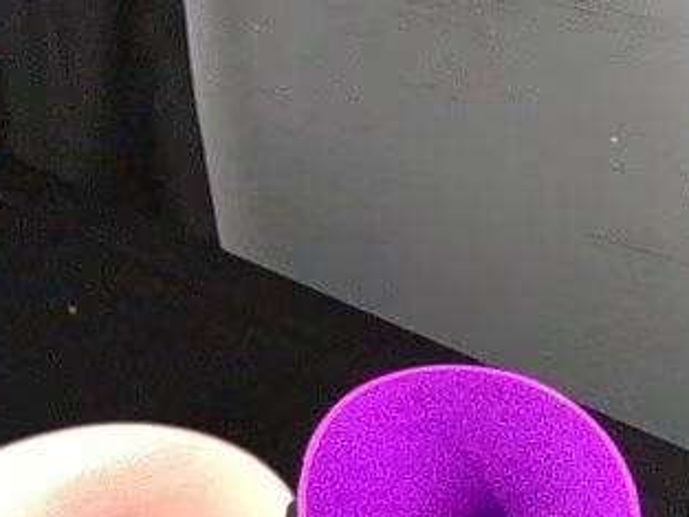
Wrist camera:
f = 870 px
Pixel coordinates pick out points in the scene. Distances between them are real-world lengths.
Length of the straight line joining the point at x=577, y=135 and the point at x=353, y=216? -> About 28.2 centimeters
Figure out whether the point at x=679, y=357 or the point at x=353, y=216 is nearer the camera. -> The point at x=679, y=357
Tell me the distance from the viewpoint to the point at x=388, y=119. -> About 84.6 centimeters
i need the depth for the point at x=577, y=135 -> About 72.2 centimeters
For this image, is the point at x=346, y=108 less than 60 centimeters away from the camera? -> No
Is the point at x=443, y=293 more distant from the camera than 210 centimeters? -> No
